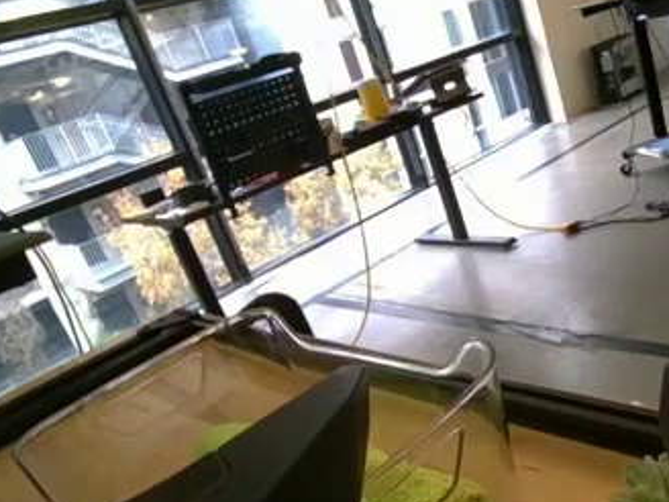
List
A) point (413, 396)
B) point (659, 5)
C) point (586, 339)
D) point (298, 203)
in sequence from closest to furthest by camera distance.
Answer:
point (413, 396), point (586, 339), point (659, 5), point (298, 203)

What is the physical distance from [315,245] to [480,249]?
1.047m

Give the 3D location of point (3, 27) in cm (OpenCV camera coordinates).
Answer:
(-139.7, -95.6, 317.6)

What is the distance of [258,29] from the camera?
3769mm

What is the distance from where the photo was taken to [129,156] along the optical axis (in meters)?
3.446

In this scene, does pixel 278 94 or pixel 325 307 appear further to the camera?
pixel 325 307

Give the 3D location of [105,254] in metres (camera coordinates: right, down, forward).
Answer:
(-1.062, 0.021, 3.380)

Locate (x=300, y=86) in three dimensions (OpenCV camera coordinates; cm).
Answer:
(-9.9, -54.4, 228.0)

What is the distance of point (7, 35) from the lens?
10.454 ft

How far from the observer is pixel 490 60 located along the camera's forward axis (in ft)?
15.394

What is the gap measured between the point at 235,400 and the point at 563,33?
4.857 m

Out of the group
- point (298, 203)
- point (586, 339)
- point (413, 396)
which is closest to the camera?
point (413, 396)

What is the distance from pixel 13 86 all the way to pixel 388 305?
1904mm

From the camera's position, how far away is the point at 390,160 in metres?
4.103

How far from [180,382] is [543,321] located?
1.833 metres

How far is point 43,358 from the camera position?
3.231 metres

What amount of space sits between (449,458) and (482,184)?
4050 mm

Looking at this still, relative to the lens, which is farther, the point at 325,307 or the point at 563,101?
the point at 563,101

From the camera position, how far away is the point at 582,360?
6.474 feet

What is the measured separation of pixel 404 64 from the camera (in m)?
4.331

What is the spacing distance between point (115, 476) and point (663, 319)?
1898mm

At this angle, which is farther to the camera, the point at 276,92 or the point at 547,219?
the point at 547,219

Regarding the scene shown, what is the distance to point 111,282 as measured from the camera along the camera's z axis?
339.6 cm
